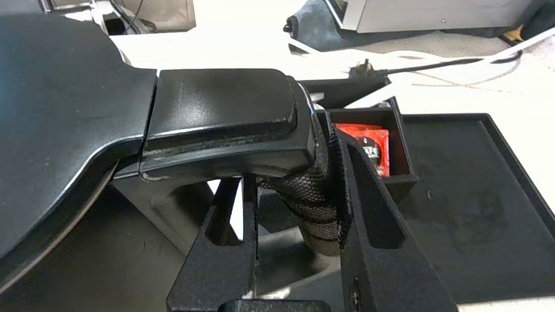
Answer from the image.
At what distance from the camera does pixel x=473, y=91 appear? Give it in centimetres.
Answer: 52.2 cm
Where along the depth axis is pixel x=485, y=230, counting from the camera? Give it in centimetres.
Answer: 37.5 cm
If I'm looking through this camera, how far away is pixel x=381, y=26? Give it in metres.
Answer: 0.547 m
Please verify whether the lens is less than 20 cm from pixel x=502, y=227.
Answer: No
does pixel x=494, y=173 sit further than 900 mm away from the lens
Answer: No
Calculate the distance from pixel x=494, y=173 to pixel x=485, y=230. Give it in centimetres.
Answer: 9.0 cm
